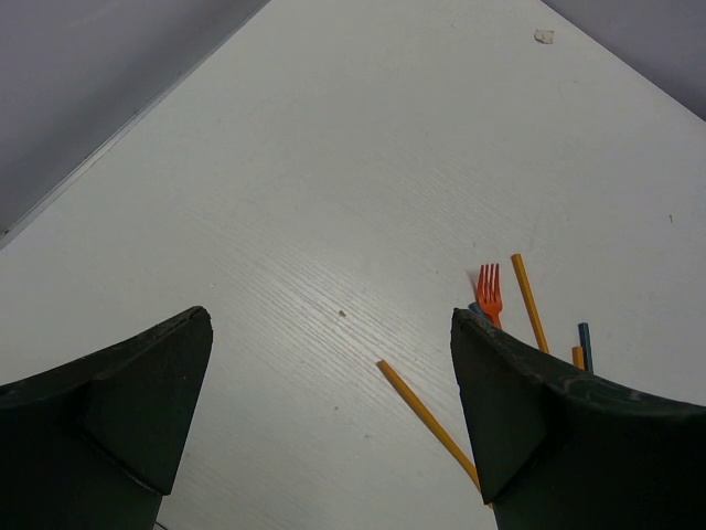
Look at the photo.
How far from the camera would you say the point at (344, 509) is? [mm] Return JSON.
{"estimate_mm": 340}

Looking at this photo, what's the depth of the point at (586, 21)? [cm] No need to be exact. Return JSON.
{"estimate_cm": 55}

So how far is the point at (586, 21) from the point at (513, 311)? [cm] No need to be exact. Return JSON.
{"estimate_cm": 41}

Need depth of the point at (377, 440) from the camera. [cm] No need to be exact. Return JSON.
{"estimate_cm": 36}

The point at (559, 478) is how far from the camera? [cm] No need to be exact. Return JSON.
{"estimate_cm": 7}

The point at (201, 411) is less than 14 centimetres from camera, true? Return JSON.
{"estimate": false}

